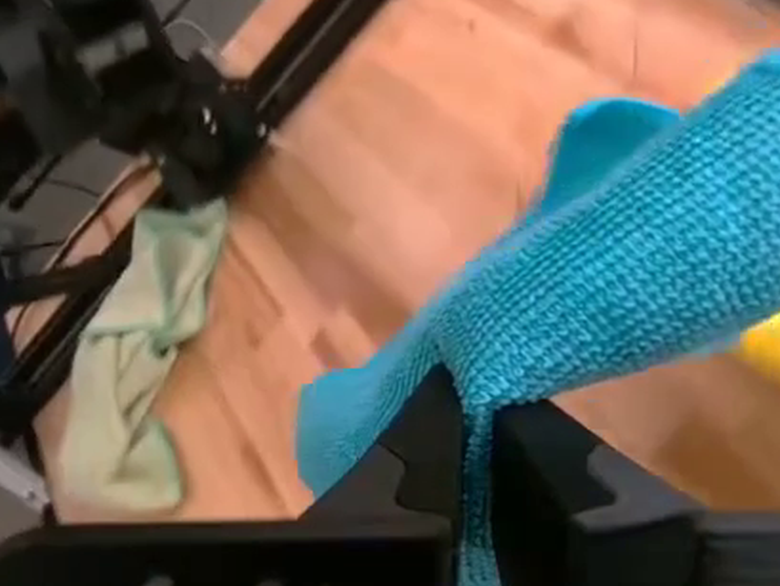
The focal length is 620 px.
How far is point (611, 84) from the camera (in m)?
0.45
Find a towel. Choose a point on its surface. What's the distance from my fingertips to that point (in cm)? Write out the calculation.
Where the fingertips would meet: at (477, 391), depth ≈ 10.9 cm
Towel: at (119, 453), depth ≈ 53.9 cm
Ahead = object depth − fingertip depth = 53.9 − 10.9 = 43.0 cm
Right of the fingertips ≈ -27.3 cm
Down from the fingertips ≈ 12.9 cm
Total distance = √(ahead² + right² + down²) = √(43.0² + (-27.3)² + 12.9²) = 52.5 cm
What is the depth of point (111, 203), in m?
0.74
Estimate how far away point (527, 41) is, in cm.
50.6
